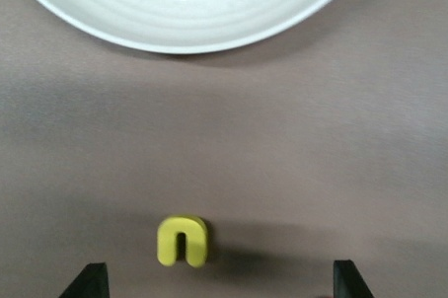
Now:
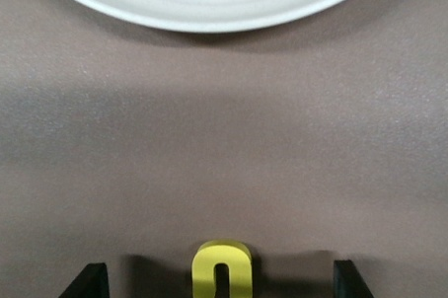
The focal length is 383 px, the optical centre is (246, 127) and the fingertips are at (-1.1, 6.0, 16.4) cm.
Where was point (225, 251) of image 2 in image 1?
[184, 222]
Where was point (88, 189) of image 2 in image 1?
[78, 170]
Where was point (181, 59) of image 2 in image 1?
[155, 70]
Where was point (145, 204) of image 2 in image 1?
[123, 183]
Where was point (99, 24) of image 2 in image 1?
[90, 39]
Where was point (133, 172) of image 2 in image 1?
[115, 157]
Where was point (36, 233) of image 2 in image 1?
[34, 203]
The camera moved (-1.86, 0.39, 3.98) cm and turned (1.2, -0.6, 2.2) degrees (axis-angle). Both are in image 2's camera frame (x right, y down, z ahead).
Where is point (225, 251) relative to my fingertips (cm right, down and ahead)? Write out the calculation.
Match in image 1: (184, 222)
Lens distortion: small
Corrected for the turn = (184, 222) rotated by (-1.2, 0.6, -2.2) degrees = (192, 233)
Disparity in x = 192 - 225 = -33 px
Pixels from centre = 192 - 246 = -54 px
Depth = (focal length · move right - pixels from centre · move ahead) / disparity = (383 · (-1.86) - (-54) · 3.98) / (-33) = (-712.38 - (-214.92)) / (-33) = -497.46 / (-33) = 15.1 cm
Right of the camera = (x - centre x) · depth / focal length = (225 - 246) · 15.1 / 383 = -0.8 cm
Down from the camera = (y - centre y) · depth / focal length = (251 - 127) · 15.1 / 383 = 4.9 cm
From the fingertips = (right, down, depth) - fingertips = (-0.8, 4.9, 15.1) - (-1.1, 6.0, 16.4) = (0.3, -1.1, -1.3) cm
Between the fingers? maybe
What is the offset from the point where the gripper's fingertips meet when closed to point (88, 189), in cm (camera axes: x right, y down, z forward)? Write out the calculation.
Match in image 1: (78, 170)
Lens distortion: small
Corrected for the turn = (78, 170) rotated by (-1.2, 0.6, -2.2) degrees = (84, 184)
Disparity in y = 184 - 189 = -5 px, too small to triangulate
Estimated depth ≈ 15.9 cm
Right of the camera = (x - centre x) · depth / focal length = (88 - 246) · 15.9 / 383 = -6.6 cm
Down from the camera = (y - centre y) · depth / focal length = (189 - 127) · 15.9 / 383 = 2.6 cm
From the fingertips = (right, down, depth) - fingertips = (-6.6, 2.6, 15.9) - (-1.1, 6.0, 16.4) = (-5.5, -3.4, -0.5) cm
Between the fingers? no
